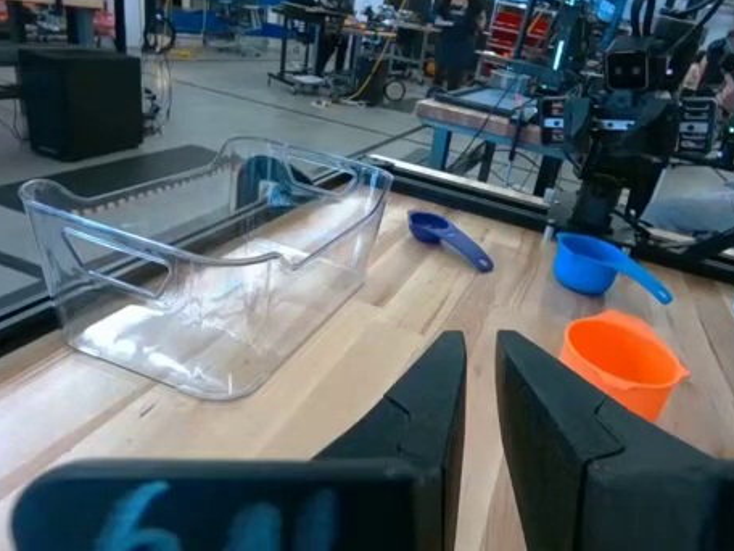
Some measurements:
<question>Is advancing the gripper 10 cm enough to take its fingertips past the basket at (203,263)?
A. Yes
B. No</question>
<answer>B</answer>
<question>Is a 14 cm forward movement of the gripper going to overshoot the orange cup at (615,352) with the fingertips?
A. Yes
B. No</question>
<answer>B</answer>
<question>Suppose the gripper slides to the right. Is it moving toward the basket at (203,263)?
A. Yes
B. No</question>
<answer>B</answer>
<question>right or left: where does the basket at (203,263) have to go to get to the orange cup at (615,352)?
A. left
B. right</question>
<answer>B</answer>
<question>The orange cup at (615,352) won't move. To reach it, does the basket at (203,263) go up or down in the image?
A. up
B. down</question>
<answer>B</answer>
